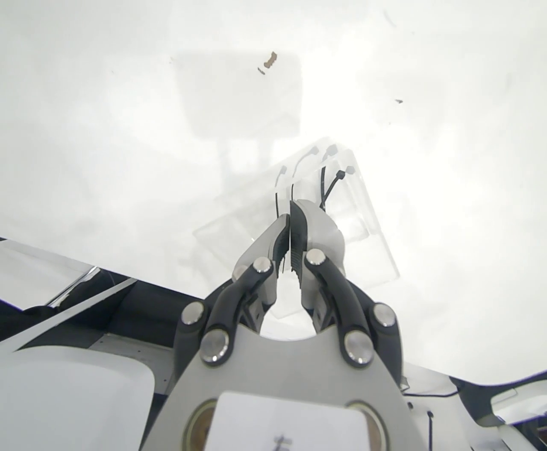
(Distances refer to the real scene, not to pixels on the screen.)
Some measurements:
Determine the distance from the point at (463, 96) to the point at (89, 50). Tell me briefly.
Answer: It's about 7.9 in.
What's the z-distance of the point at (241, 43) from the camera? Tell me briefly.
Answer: I'd say 3.7 in.
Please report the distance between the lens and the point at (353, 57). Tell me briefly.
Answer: Estimated at 3.9 in.
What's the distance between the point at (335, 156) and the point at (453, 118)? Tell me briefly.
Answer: Estimated: 2.8 in.
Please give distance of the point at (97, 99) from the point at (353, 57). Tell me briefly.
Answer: Straight line: 5.6 in.
